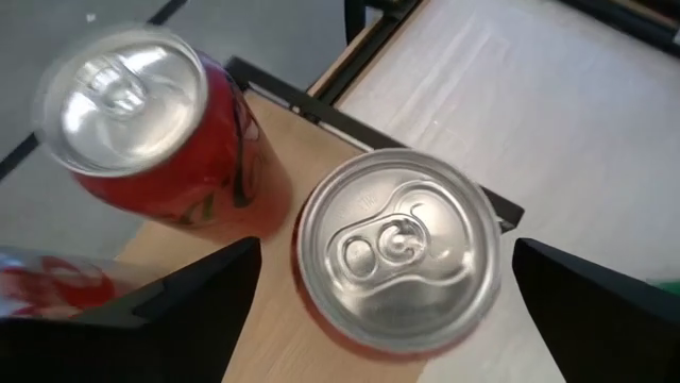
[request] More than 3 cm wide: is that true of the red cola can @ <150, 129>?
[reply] Yes.
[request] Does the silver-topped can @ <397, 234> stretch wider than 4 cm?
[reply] Yes.
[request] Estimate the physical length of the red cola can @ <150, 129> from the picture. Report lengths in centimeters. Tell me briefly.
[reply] About 12.3 cm.
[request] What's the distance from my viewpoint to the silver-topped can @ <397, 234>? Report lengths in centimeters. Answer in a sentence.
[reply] Its depth is about 8.7 cm.
